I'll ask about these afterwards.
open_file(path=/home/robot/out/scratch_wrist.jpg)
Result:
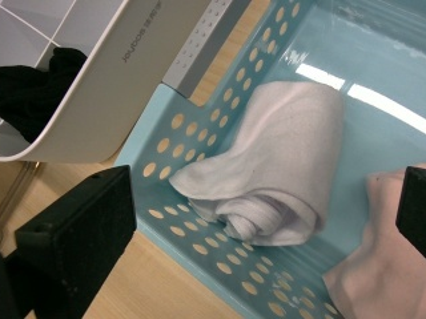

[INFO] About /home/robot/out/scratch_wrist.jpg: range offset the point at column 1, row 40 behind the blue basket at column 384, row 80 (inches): 2.4
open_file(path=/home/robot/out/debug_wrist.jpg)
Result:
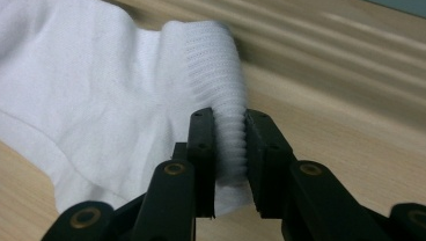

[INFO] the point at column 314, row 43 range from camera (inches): 4.7
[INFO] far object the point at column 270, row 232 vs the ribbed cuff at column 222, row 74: point at column 270, row 232
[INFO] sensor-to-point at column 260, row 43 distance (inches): 4.9
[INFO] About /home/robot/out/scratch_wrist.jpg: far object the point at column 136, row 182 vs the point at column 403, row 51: point at column 403, row 51
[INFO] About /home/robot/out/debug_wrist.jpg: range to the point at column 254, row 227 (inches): 5.1
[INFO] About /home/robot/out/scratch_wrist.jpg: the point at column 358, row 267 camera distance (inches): 5.7
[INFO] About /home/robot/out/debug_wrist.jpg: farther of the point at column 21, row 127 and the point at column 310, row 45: point at column 21, row 127
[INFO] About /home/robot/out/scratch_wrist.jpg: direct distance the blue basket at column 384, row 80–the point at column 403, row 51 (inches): 0.9
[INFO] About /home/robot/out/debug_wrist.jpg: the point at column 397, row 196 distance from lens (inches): 4.6
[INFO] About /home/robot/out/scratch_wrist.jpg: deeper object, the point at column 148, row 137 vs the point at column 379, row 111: point at column 379, row 111
